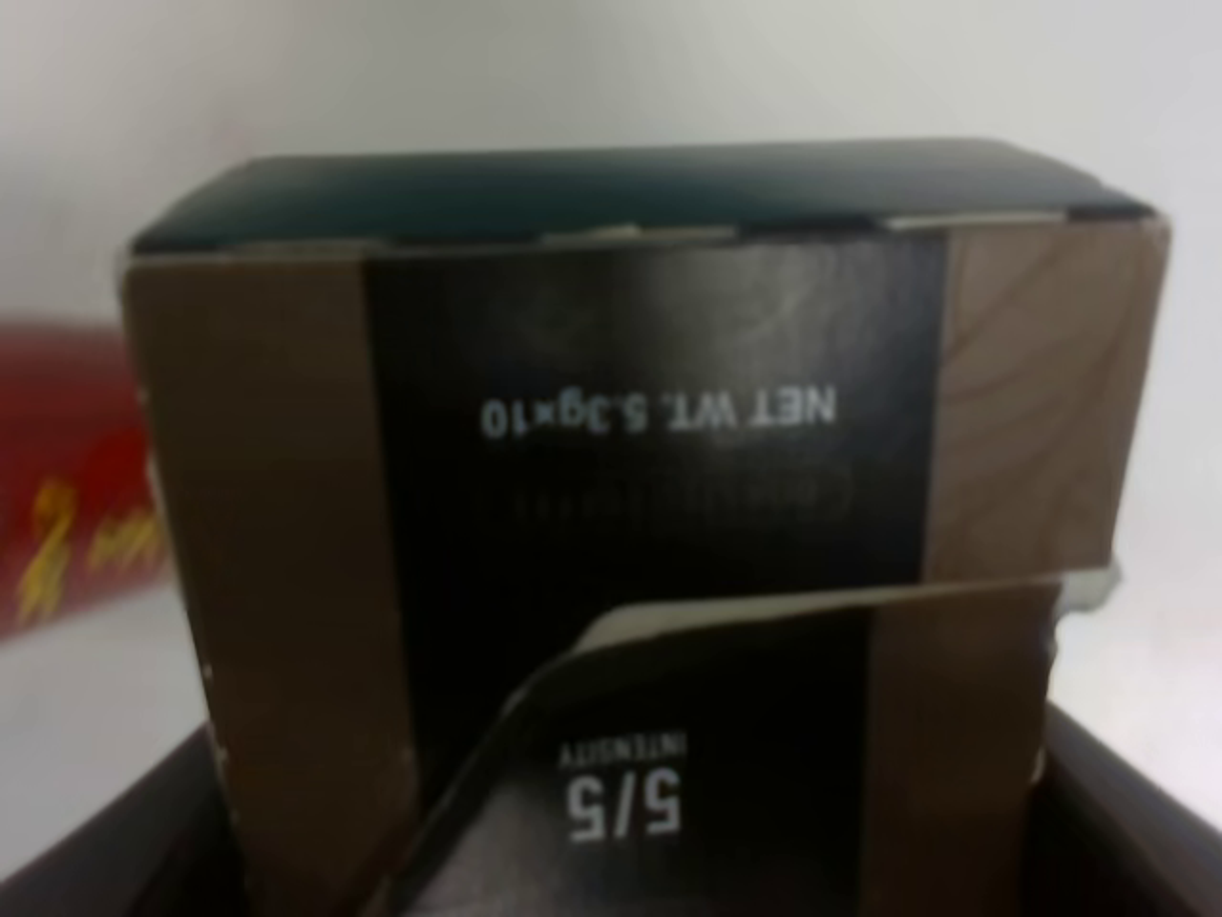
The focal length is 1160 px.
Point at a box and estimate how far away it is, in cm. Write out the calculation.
Location: (482, 405)
Endpoints: (179, 561), (1146, 355)
Span in the image = √((1146 - 179)² + (561 - 355)²) = 989 px
Physical span ≈ 5.7 cm
Depth = focal length × physical span / span in the image = 1160 × 5.7 / 989 = 6.7 cm
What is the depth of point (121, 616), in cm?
28.7
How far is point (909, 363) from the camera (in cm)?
6.7
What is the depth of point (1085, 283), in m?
0.066
